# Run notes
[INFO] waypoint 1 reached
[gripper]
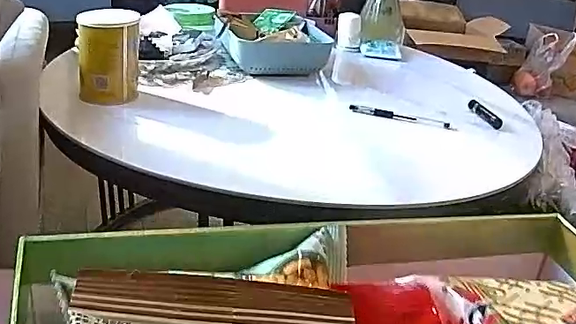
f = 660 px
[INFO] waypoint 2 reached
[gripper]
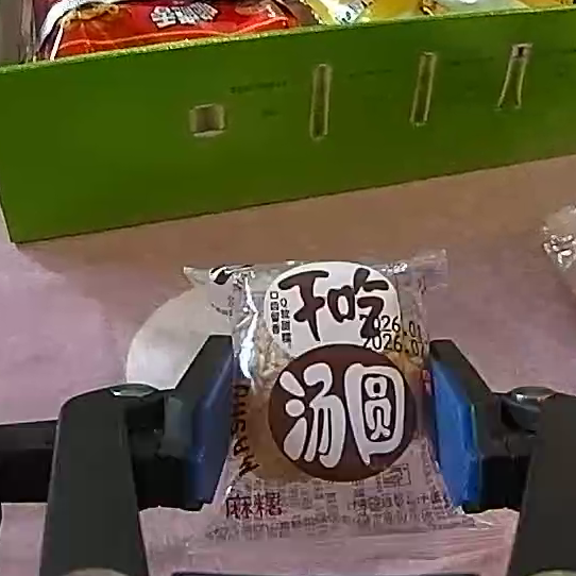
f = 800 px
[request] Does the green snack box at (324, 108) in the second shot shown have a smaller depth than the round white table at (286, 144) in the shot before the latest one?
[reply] Yes
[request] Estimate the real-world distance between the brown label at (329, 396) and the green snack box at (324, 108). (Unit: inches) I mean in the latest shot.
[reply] 5.6 inches
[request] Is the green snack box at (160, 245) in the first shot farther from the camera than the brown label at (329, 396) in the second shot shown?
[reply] Yes
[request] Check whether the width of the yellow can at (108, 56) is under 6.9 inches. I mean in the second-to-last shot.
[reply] Yes
